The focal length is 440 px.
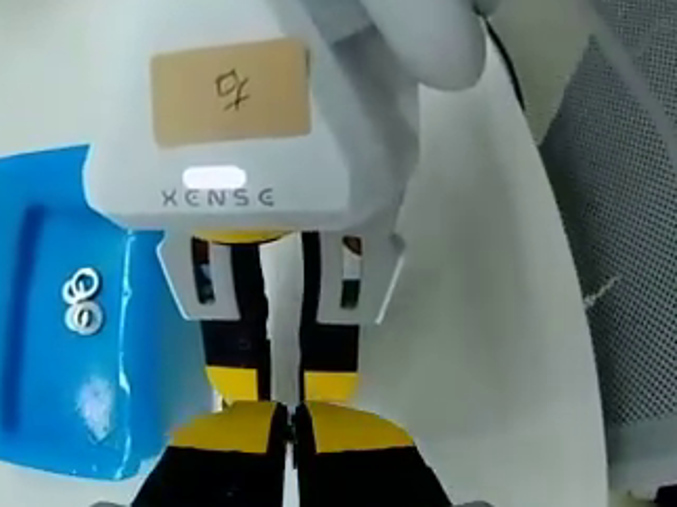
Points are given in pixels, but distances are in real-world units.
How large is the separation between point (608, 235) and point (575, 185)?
0.052 meters

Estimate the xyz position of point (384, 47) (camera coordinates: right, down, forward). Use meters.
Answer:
(0.009, -0.038, 0.076)

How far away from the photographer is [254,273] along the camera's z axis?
16.2 centimetres

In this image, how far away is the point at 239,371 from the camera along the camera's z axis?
0.550ft

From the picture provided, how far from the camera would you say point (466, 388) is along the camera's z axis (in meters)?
0.223

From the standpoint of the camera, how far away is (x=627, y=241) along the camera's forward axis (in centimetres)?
25.9

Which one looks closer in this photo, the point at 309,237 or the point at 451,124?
the point at 309,237

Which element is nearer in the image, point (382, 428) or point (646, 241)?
point (382, 428)

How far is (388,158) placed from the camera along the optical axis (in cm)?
7.8

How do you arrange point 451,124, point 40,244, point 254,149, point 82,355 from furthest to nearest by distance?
point 451,124
point 40,244
point 82,355
point 254,149

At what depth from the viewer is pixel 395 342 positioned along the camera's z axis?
0.756 ft

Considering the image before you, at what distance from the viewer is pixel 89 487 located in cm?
19.0

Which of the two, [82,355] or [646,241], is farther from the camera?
[646,241]

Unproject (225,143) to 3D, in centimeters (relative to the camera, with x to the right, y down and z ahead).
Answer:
(-1.8, -1.7, 6.6)

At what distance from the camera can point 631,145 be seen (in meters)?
0.256

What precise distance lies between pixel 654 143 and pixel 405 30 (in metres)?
0.274

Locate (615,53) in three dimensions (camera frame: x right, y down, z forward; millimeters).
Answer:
(211, -139, 258)

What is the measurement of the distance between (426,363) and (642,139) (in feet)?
0.696

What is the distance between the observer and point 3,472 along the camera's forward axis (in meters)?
0.184

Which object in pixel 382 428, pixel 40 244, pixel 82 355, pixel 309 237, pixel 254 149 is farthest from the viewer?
pixel 40 244

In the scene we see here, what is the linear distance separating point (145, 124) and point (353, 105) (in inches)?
1.35

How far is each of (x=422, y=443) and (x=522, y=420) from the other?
5.8 centimetres
